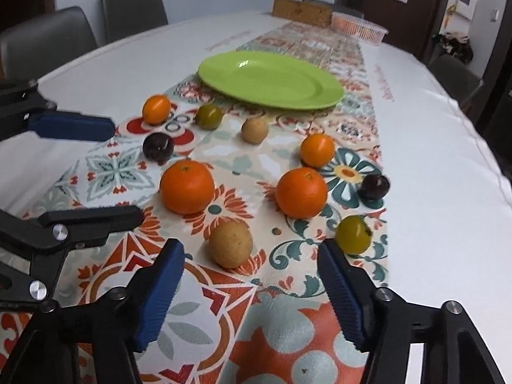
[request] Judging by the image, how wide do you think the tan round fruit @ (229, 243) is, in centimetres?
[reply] roughly 2.8 cm
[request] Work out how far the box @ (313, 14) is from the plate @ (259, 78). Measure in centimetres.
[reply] roughly 82.4 cm
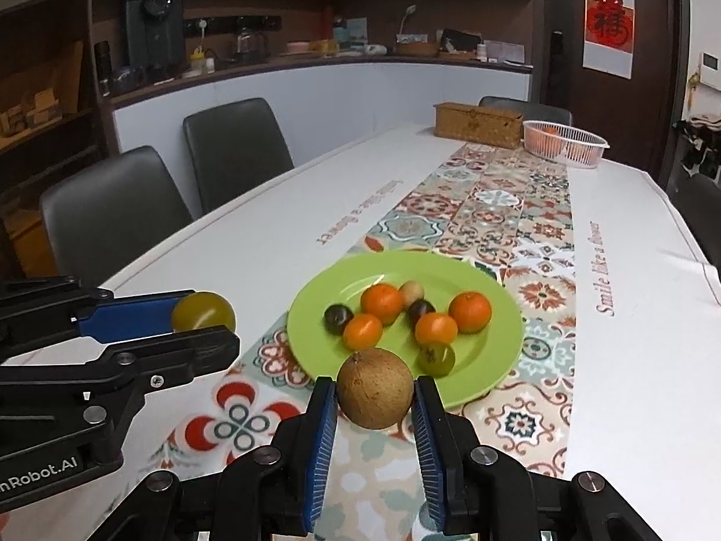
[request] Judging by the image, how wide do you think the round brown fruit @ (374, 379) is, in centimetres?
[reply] roughly 2.4 cm
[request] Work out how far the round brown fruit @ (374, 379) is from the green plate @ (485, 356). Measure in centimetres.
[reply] roughly 22.0 cm
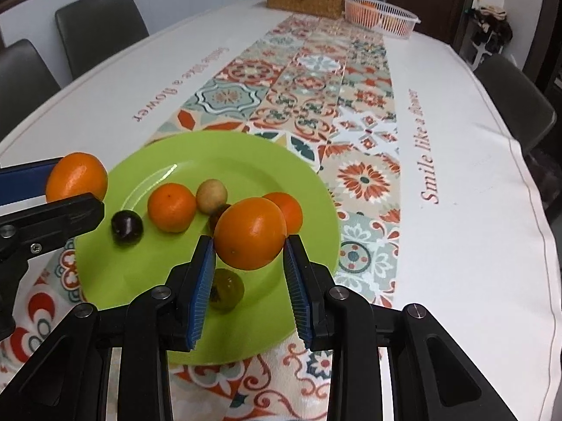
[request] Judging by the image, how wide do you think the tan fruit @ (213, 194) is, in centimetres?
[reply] roughly 2.7 cm
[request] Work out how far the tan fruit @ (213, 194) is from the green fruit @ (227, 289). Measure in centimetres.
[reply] roughly 8.1 cm
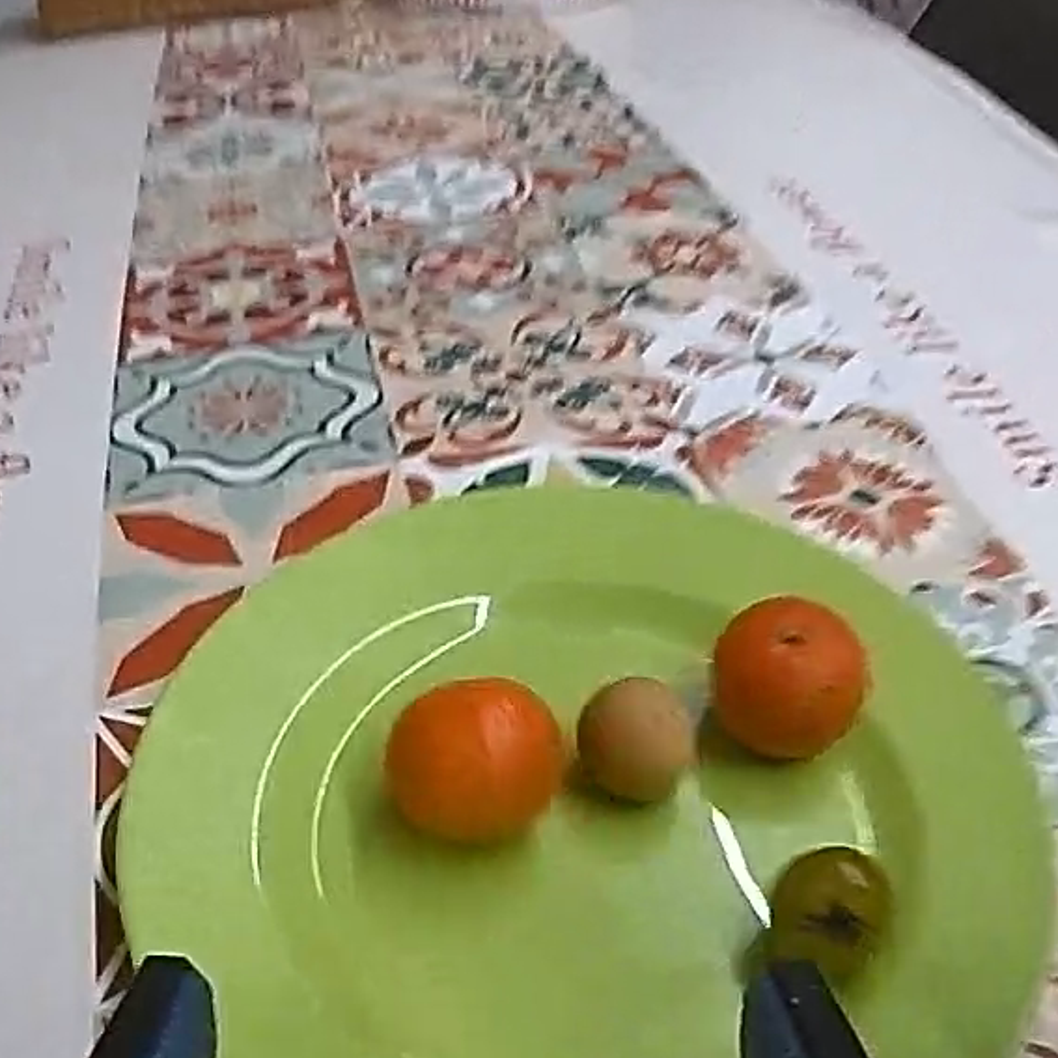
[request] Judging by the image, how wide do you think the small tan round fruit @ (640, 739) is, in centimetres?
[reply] roughly 2.8 cm
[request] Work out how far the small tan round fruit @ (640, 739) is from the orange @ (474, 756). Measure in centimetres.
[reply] roughly 4.1 cm
